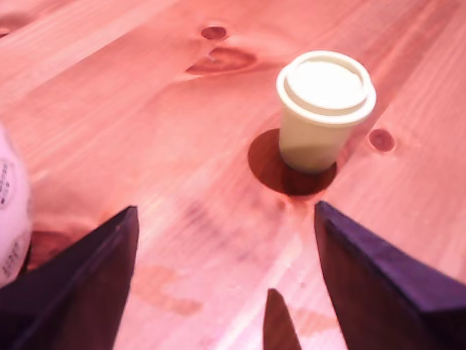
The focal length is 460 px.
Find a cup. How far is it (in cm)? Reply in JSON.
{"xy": [325, 88], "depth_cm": 16.8}
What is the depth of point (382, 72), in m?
0.242
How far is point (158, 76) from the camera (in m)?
0.233
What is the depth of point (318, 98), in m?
0.164
